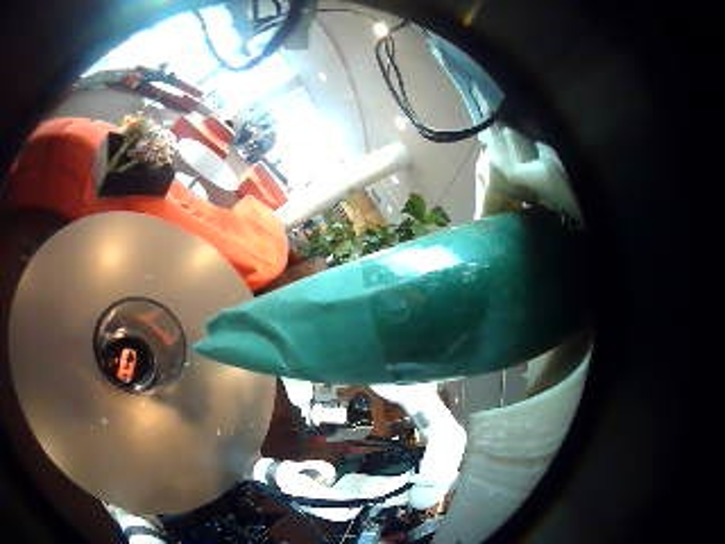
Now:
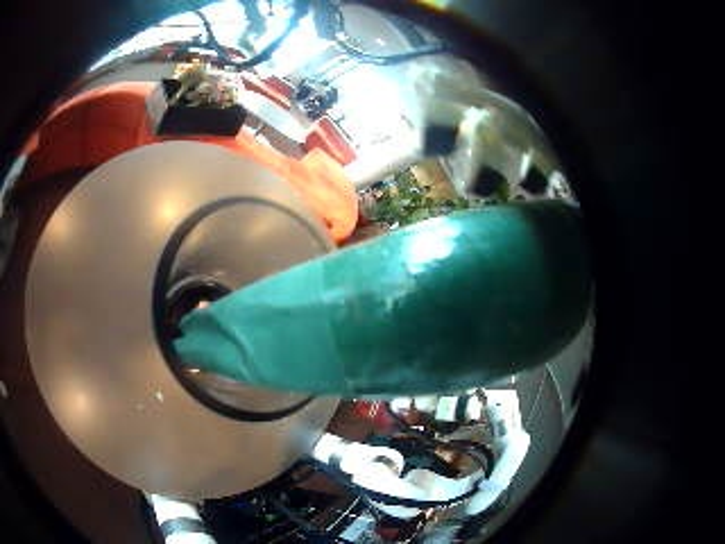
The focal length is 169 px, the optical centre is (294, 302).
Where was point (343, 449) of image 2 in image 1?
[275, 467]
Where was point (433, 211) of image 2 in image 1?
[356, 242]
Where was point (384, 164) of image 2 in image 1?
[311, 204]
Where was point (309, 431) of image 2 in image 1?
[247, 452]
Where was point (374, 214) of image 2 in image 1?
[306, 250]
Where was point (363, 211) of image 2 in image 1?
[295, 250]
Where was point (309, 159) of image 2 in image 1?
[240, 207]
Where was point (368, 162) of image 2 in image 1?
[299, 202]
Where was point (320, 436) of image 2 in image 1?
[257, 456]
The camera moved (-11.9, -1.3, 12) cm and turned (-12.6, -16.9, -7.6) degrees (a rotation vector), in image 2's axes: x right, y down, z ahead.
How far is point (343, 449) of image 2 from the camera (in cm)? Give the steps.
In image 1: (275, 467)
Lens distortion: too large to triangulate
Depth by eye ≈ 37.0 cm
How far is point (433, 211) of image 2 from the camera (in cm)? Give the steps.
In image 1: (356, 242)
Lens distortion: too large to triangulate
Depth by eye ≈ 166.2 cm
